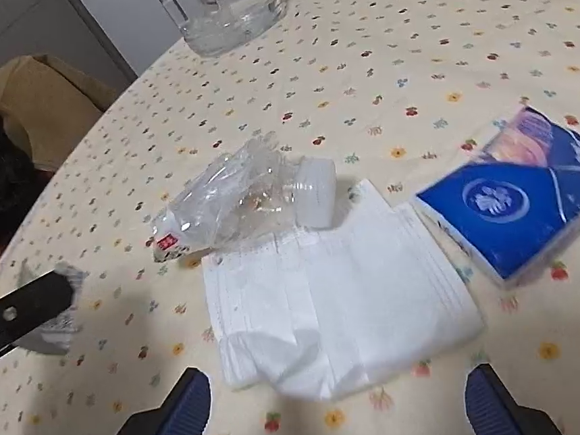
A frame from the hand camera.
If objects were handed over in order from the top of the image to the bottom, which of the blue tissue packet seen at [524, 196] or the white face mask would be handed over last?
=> the white face mask
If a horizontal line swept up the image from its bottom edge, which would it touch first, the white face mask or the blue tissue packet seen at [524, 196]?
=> the white face mask
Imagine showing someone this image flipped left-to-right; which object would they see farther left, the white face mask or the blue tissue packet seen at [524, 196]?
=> the blue tissue packet
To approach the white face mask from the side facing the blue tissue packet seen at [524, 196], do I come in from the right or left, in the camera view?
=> right
